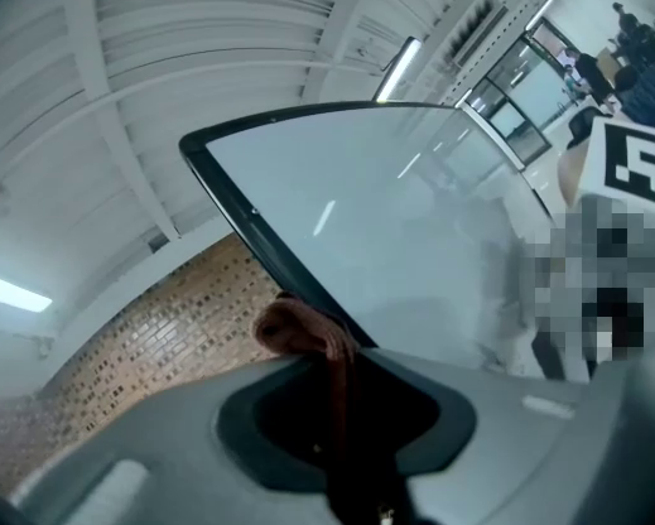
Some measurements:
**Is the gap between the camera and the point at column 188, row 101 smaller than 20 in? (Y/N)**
N.

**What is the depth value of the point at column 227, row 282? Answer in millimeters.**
1512 mm.

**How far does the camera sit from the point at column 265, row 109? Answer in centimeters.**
128.4 cm.

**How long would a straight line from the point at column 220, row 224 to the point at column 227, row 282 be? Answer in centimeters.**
61.3 cm.

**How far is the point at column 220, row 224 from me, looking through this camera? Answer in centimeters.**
172.8 cm.

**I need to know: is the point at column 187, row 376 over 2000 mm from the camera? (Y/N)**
N.

